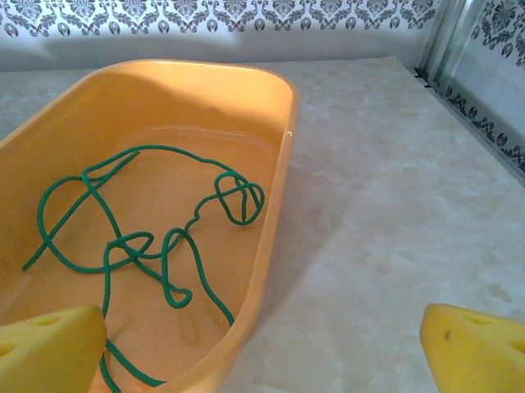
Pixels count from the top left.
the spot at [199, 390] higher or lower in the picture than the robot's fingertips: lower
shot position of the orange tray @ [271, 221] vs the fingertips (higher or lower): higher
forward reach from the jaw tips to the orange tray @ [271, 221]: 5.7 cm
